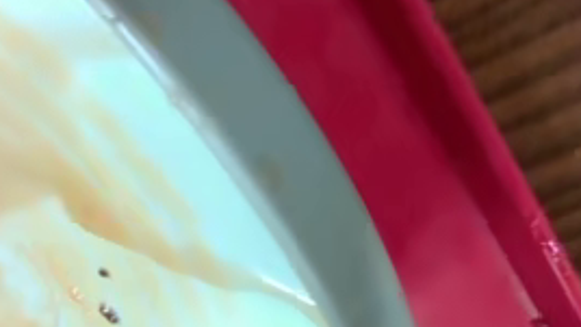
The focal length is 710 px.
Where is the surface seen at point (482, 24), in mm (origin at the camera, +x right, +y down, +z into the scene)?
(41, -30, 146)

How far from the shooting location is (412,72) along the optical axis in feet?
0.497

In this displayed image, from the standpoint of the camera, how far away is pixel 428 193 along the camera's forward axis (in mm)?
158

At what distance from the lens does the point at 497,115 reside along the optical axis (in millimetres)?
150

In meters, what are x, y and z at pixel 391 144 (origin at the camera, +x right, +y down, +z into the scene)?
(0.023, -0.004, 0.157)

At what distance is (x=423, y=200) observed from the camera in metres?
0.159

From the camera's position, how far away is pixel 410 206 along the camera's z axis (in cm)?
16.0

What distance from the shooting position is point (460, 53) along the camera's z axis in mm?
149

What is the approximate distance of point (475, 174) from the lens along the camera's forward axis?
6.07 inches

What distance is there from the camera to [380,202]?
0.162 meters

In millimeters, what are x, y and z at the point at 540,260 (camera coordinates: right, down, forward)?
(58, 22, 154)

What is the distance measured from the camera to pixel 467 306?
6.46 inches
